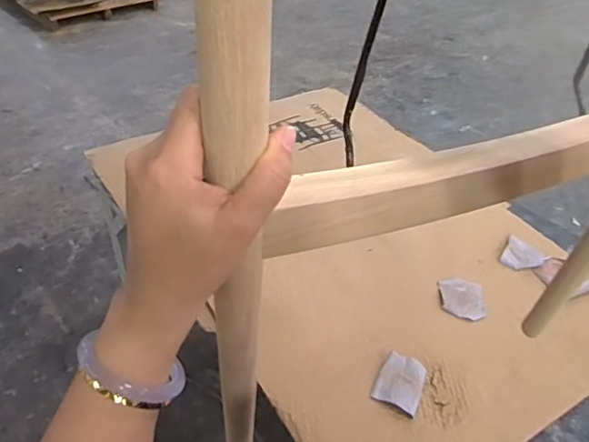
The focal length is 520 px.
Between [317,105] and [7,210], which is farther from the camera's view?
[7,210]

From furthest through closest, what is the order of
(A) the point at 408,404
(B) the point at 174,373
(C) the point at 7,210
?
(C) the point at 7,210, (A) the point at 408,404, (B) the point at 174,373

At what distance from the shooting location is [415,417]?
1.04 metres

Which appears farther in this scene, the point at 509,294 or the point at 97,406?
the point at 509,294

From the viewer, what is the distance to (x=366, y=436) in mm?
1000

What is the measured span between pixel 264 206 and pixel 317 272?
107.5 cm

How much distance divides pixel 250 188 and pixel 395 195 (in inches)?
5.28

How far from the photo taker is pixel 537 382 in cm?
110.5

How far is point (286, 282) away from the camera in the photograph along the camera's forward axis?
1308 mm

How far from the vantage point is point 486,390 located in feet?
3.60

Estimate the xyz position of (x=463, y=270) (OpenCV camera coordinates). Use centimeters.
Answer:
(44.7, 13.1, 138.9)

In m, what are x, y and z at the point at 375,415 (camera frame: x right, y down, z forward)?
(0.161, 0.385, 1.039)

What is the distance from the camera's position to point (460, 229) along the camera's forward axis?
1551 millimetres

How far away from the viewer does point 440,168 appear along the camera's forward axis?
40.0cm

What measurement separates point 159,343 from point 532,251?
137.3 cm

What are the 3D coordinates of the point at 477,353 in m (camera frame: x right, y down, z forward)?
(0.408, 0.294, 1.166)

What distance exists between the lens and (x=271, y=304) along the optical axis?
1.24 metres

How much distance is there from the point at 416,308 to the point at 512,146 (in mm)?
906

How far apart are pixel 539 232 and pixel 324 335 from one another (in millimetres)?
762

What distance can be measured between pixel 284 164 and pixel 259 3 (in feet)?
0.30

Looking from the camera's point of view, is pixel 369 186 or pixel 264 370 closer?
pixel 369 186

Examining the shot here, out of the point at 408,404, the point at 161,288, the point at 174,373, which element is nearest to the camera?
the point at 161,288

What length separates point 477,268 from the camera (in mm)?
1394
